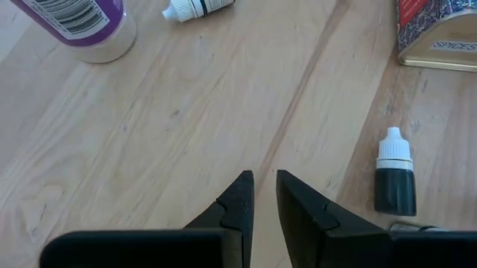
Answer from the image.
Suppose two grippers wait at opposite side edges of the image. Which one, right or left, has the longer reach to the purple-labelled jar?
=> right
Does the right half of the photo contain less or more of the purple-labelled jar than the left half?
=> less
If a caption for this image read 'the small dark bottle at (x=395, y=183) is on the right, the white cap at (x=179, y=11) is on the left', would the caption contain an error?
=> no
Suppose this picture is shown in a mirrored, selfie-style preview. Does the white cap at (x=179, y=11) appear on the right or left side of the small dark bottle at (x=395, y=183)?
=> right
